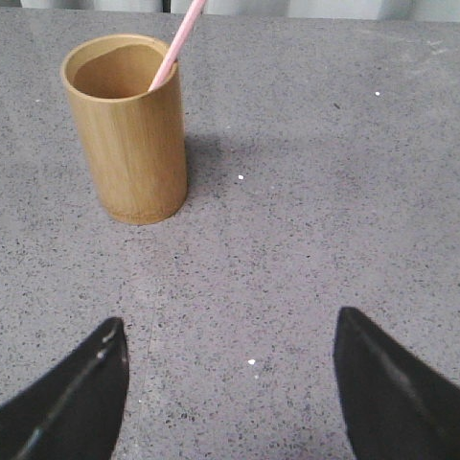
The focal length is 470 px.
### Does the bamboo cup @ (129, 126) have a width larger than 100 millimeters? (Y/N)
N.

